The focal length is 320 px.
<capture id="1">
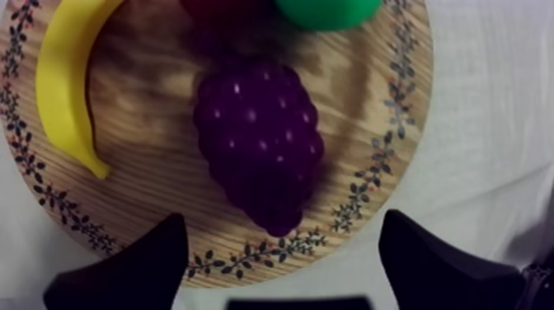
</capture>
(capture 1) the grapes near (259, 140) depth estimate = 16 cm
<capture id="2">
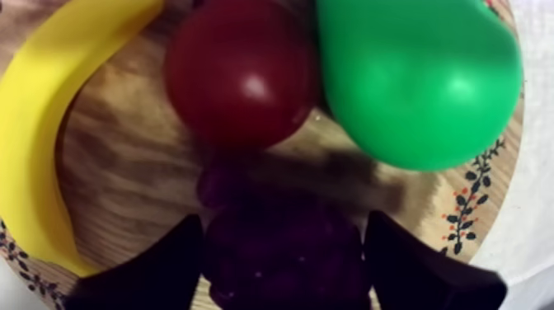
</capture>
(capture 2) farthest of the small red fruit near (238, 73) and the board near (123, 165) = The board
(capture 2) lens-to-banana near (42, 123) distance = 10 cm
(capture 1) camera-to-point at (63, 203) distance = 20 cm
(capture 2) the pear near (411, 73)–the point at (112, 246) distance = 17 cm
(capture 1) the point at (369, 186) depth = 22 cm
